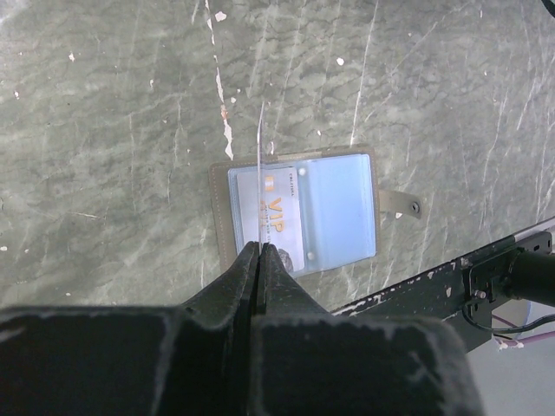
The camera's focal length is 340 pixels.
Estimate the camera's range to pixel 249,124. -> 10.4 in
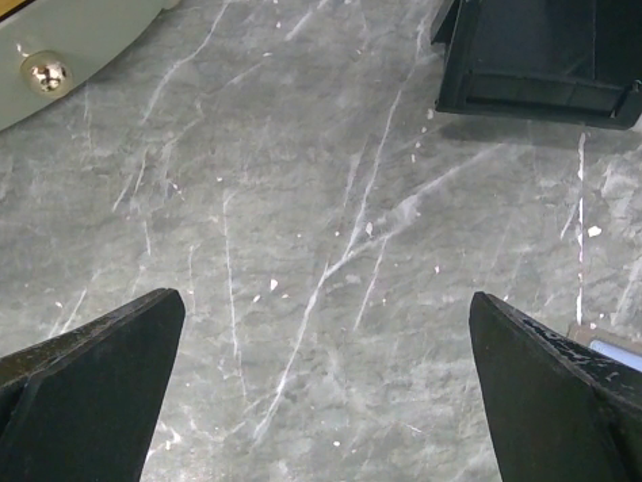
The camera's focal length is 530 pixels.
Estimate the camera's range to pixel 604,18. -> 12.9 in
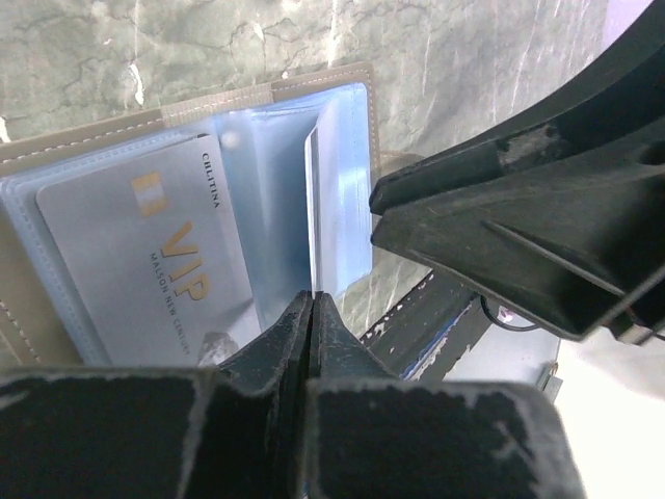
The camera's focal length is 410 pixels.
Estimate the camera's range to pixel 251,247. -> 5.9 in
